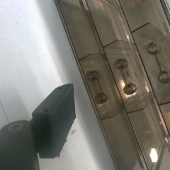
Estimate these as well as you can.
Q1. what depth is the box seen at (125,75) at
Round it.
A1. 14 centimetres.

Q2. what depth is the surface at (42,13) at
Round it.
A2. 16 centimetres.

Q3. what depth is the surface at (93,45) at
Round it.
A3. 16 centimetres.

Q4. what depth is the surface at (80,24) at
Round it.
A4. 16 centimetres.

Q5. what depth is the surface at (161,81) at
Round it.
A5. 12 centimetres.

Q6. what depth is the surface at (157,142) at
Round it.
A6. 14 centimetres.

